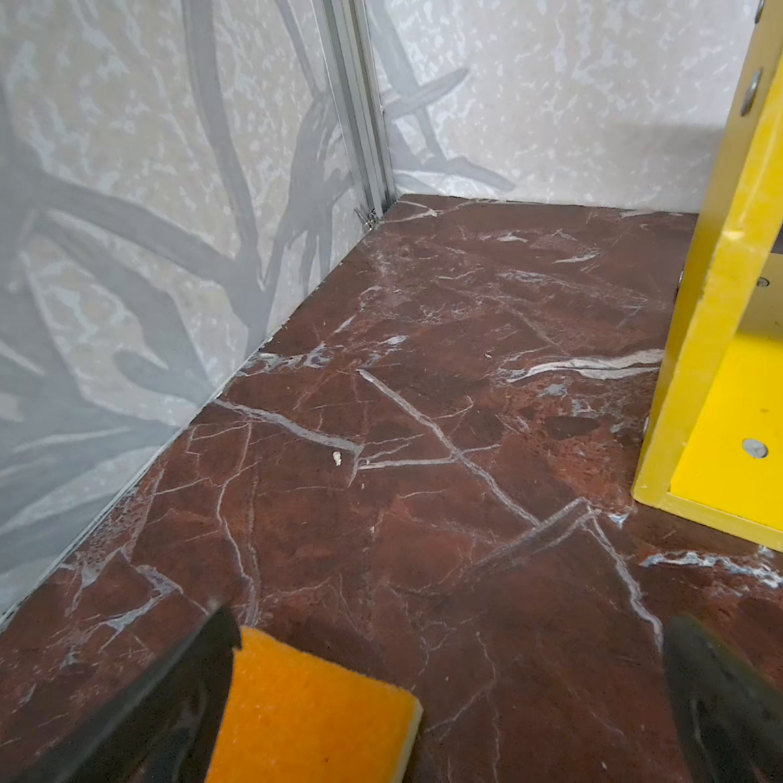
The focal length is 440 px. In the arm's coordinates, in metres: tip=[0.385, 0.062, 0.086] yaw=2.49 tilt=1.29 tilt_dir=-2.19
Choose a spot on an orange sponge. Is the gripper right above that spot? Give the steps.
Orange sponge: at (316, 721)
Going straight down, the gripper lands at: (467, 733)
Gap right in the image: about -0.046 m
Gap up in the image: about 0.000 m
Image right, in the arm's axes = (cos(yaw), sin(yaw)) = (cos(2.49), sin(2.49)) = (-0.795, 0.606)
Image up, in the arm's axes = (-sin(yaw), cos(yaw)) = (-0.606, -0.795)
Move = gap right * image right + gap up * image up = -0.046 * (-0.795, 0.606) + 0.000 * (-0.606, -0.795) = (0.037, -0.028) m
Target = tip + move = (0.385, 0.062) + (0.037, -0.028) = (0.422, 0.034) m
Length of the move = sqrt(0.037^2 + (-0.028)^2) = 0.046 m
Lined up (within 0.02 m)? 0.046 >= 0.02, so no
